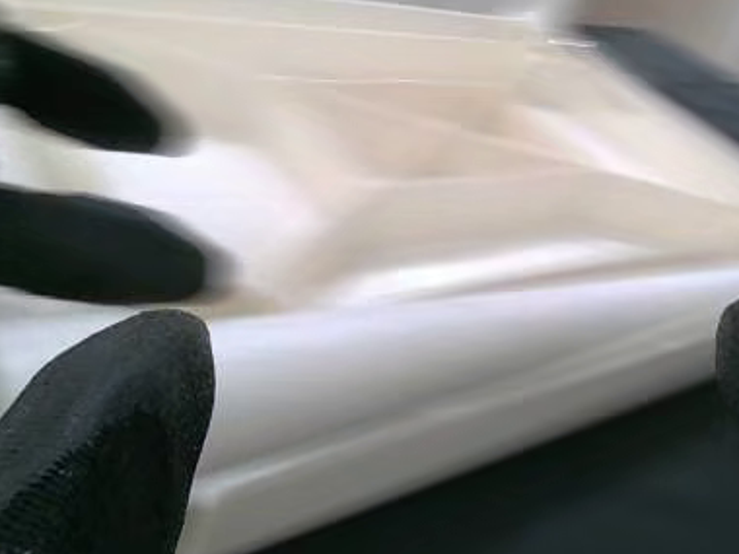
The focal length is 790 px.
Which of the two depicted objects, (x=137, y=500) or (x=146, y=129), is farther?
(x=146, y=129)

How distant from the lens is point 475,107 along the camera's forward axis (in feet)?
1.47

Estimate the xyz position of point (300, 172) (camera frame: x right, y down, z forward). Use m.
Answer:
(-0.029, -0.045, 0.339)

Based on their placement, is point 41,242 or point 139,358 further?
point 41,242

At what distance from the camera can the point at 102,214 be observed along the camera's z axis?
18.8cm

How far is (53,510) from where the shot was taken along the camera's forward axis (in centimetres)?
6.4

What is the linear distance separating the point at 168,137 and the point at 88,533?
0.632 ft

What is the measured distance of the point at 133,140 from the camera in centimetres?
24.1

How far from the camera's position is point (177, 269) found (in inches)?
7.67

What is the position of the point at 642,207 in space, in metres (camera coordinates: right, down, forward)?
(0.133, -0.034, 0.385)

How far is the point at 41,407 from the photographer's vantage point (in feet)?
0.24

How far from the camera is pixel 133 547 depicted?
0.252ft

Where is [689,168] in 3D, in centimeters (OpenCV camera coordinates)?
(19.3, -6.6, 47.4)

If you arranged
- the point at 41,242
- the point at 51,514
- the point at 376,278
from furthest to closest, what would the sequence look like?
the point at 376,278 > the point at 41,242 > the point at 51,514

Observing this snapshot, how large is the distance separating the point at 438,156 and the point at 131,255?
220 mm

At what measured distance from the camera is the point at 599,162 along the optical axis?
17.86 inches

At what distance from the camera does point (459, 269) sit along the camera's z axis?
32.8 cm

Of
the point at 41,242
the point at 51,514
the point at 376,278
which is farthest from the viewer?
the point at 376,278

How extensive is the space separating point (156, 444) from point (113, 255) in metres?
0.12

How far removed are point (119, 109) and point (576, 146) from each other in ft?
0.98
